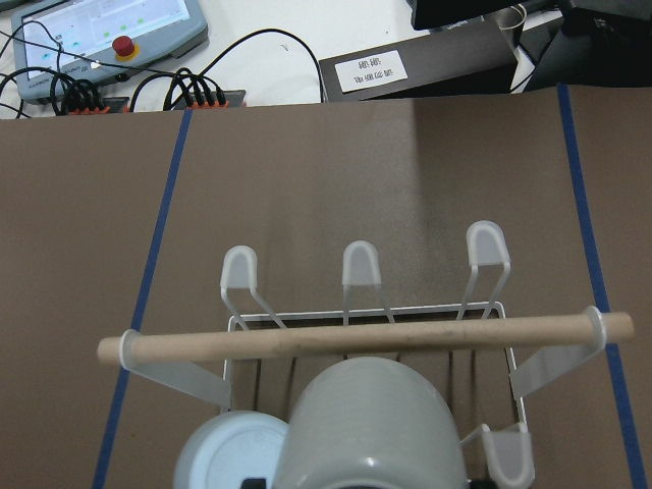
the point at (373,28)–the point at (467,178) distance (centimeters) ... 36
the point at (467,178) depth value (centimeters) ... 45
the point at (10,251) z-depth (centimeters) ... 48
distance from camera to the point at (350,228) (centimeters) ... 44
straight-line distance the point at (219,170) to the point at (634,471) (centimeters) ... 43
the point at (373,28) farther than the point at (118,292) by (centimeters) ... 26
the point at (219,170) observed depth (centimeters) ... 49
